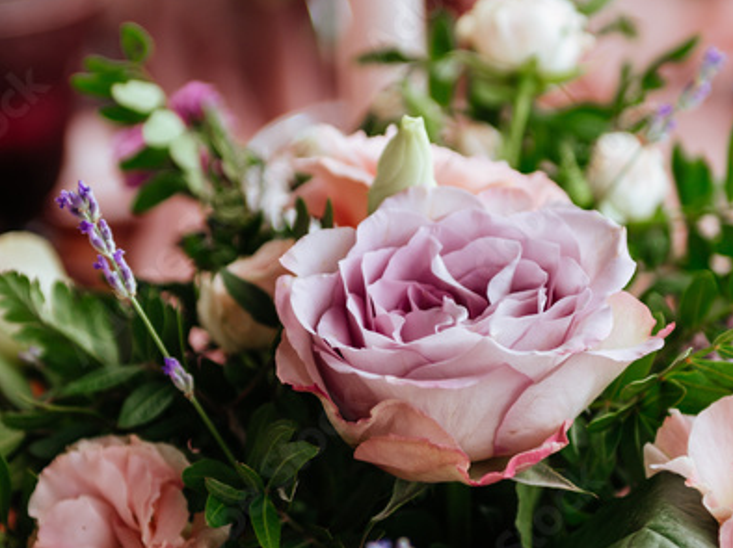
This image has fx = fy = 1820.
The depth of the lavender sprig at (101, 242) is 15.2 in.
